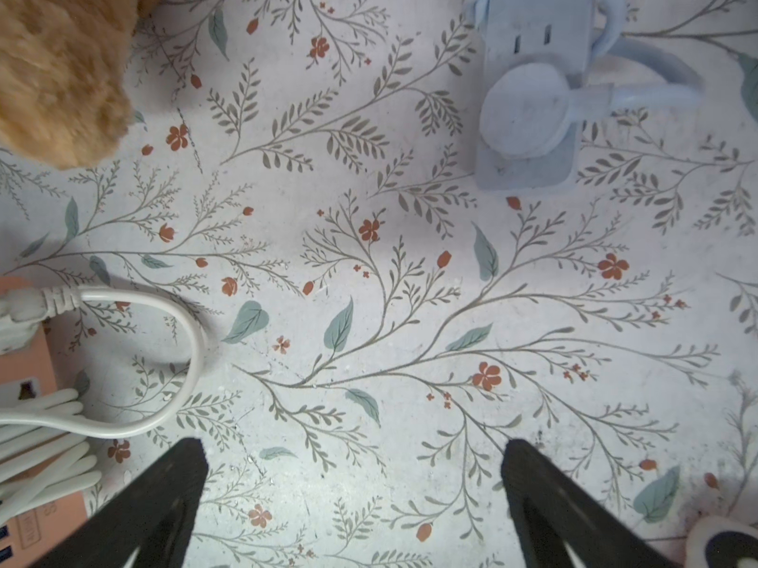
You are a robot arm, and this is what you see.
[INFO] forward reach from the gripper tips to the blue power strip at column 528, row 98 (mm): 91
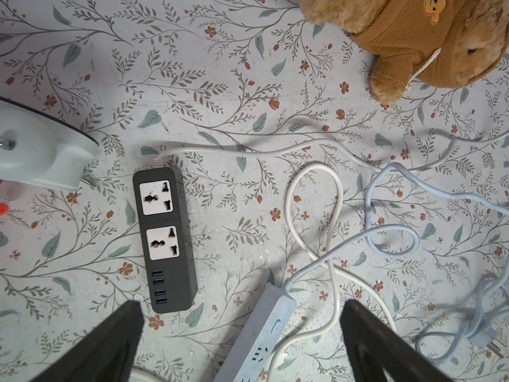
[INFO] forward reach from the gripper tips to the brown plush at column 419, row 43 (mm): 263
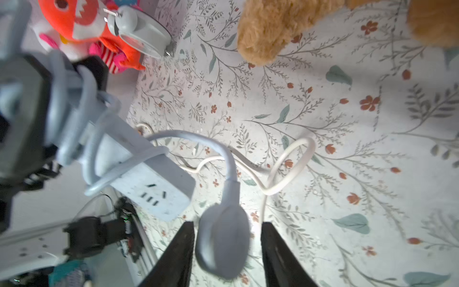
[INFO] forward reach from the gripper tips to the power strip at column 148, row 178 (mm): 46
